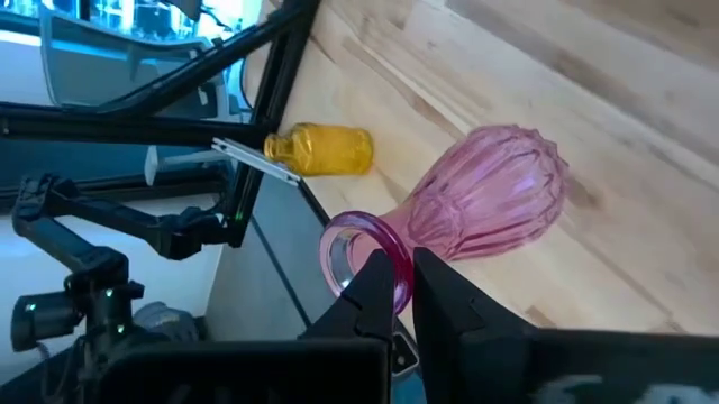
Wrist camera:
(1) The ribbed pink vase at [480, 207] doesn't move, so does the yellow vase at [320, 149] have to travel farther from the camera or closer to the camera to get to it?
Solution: closer
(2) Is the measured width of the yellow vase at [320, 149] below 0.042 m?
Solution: no
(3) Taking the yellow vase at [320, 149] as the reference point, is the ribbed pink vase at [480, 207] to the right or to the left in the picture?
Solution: right
